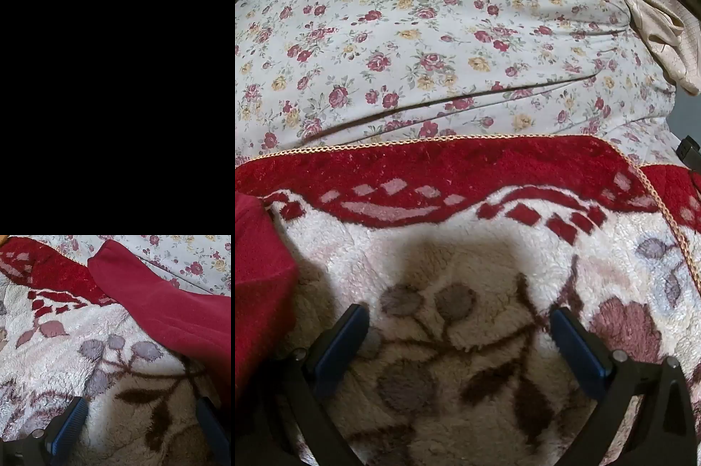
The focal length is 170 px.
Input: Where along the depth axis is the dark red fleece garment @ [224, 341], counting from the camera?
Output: That's 9.8 centimeters.
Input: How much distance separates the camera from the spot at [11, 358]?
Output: Close to 16.5 centimeters.
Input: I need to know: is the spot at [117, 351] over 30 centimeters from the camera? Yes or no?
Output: No
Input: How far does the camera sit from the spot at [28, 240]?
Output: Somewhere near 28.0 centimeters.
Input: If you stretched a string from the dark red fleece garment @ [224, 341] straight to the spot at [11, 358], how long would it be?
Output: It's about 20.7 centimeters.
